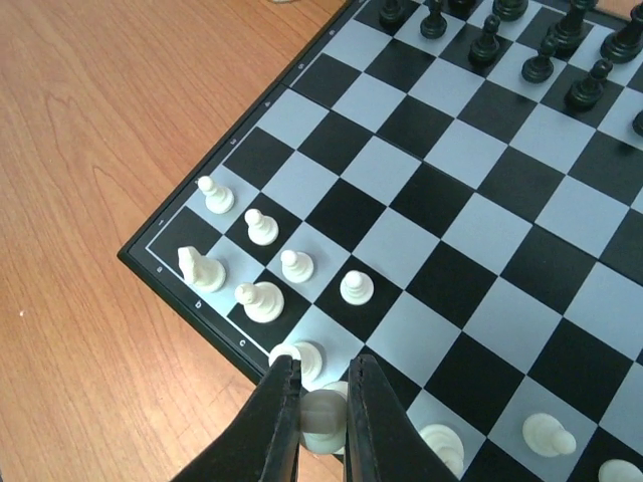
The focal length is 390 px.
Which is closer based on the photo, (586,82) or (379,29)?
(586,82)

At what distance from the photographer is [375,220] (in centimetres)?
20.3

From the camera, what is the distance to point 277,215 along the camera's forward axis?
0.212 meters

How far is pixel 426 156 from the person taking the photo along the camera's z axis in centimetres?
21.0

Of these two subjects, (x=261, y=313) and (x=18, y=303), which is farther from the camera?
(x=18, y=303)

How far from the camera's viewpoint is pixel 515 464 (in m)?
0.158

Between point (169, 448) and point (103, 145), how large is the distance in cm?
19.9

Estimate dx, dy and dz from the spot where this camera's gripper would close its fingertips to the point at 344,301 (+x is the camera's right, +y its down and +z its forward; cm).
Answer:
(1.0, -0.2, 9.5)

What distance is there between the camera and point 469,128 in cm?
21.2

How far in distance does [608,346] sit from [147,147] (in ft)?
0.918

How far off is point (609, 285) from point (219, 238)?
190 millimetres

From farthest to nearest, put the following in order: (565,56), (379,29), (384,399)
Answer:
(379,29) > (565,56) > (384,399)

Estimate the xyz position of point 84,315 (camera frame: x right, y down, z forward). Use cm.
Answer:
(-13.8, 4.5, 22.8)

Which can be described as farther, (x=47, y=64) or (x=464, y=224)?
(x=47, y=64)

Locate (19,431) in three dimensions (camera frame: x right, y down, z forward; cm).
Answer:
(-16.3, 10.4, 21.1)

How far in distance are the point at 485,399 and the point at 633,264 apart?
3.61 inches

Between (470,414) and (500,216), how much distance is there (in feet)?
0.306

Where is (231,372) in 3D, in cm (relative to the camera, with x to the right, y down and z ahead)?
(-4.7, 6.9, 20.4)

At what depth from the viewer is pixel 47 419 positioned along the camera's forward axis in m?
0.211

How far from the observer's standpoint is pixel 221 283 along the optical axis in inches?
7.89

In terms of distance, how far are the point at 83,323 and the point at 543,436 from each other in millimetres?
238

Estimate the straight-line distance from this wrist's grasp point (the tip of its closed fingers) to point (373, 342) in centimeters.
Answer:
9.1

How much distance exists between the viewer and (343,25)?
252mm

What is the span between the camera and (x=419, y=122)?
0.716ft

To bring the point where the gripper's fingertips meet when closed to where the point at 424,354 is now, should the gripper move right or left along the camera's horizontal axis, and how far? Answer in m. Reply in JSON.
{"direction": "right", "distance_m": 0.045}

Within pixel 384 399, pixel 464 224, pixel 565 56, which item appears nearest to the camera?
pixel 384 399

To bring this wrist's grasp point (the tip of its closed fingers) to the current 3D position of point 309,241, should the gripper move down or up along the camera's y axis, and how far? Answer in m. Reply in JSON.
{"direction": "up", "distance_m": 0.031}
